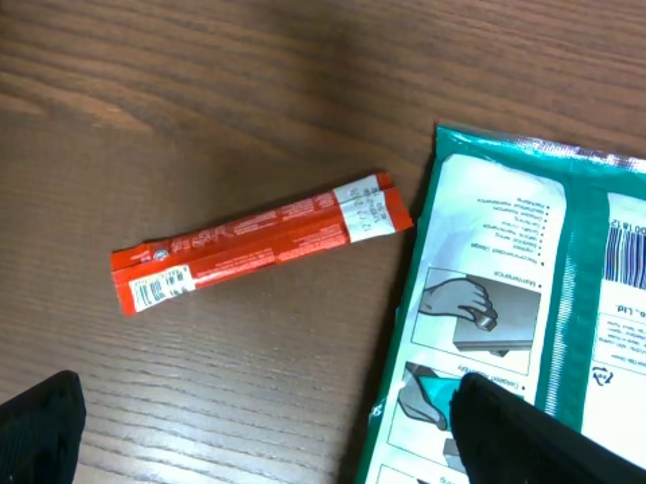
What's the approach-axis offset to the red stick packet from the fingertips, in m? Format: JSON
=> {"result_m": 0.135}
